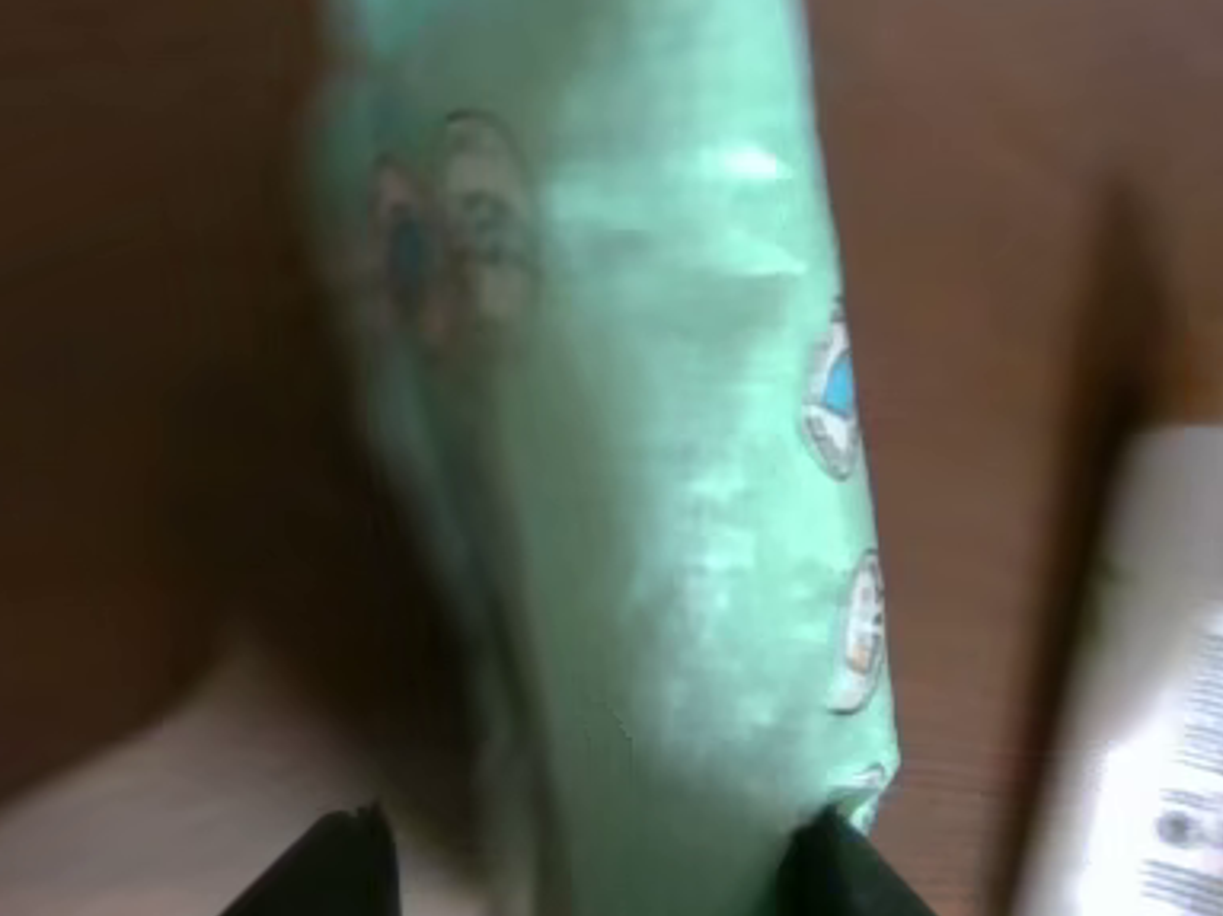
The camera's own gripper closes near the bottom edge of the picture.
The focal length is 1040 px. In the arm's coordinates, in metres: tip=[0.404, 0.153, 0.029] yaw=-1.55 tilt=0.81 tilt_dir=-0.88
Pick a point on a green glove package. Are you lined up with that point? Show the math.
Green glove package: at (576, 225)
Where the gripper would land if lowered vertically: (560, 875)
Error right in the picture ≈ -0.011 m
Error up in the picture ≈ 0.055 m
Picture right, in the arm's axes = (cos(yaw), sin(yaw)) = (cos(-1.55), sin(-1.55)) = (0.021, -1.000)
Picture up, in the arm's axes = (-sin(yaw), cos(yaw)) = (1.000, 0.021)
Move = error right · picture right + error up · picture up = -0.011 · (0.021, -1.000) + 0.055 · (1.000, 0.021) = (0.055, 0.012) m
Target = tip + move = (0.404, 0.153) + (0.055, 0.012) = (0.459, 0.165) m
Distance to move = √(0.055² + 0.012²) = 0.056 m
Lined up (within 0.02 m)? 0.056 ≥ 0.02, so no
